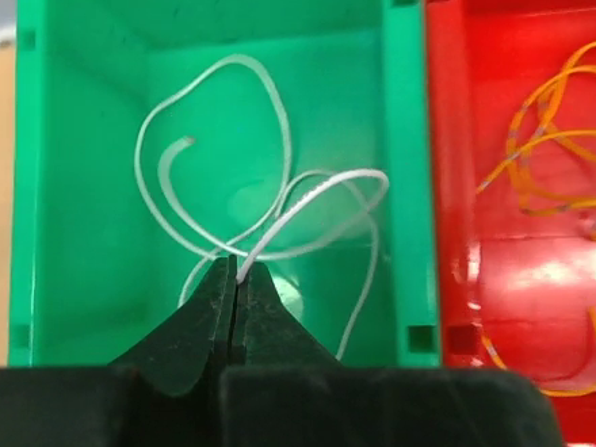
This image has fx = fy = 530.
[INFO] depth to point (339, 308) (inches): 8.2
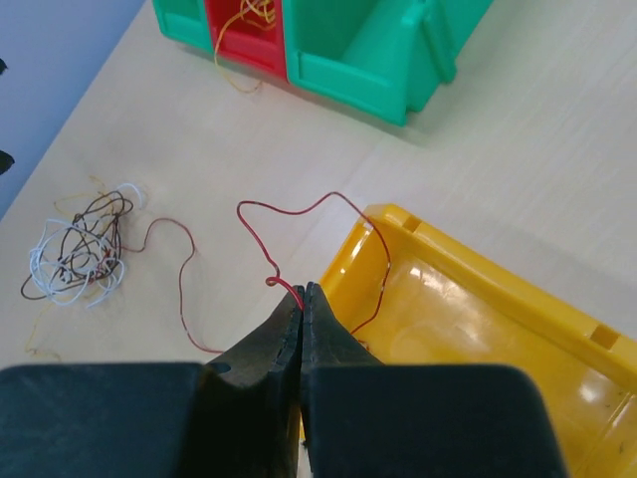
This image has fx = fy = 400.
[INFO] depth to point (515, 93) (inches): 10.5
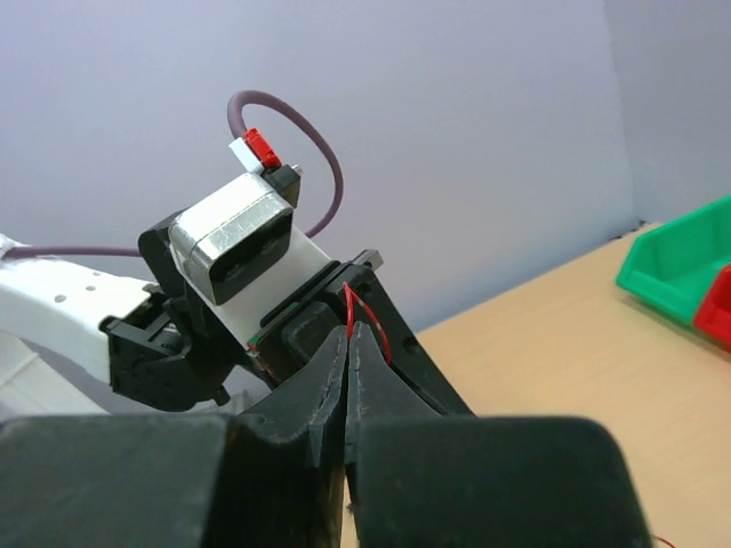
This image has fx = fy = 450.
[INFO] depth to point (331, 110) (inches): 24.9
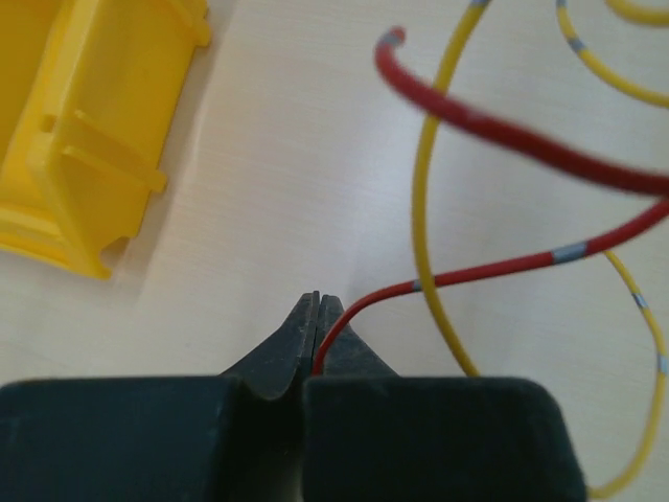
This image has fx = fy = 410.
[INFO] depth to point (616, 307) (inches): 7.3
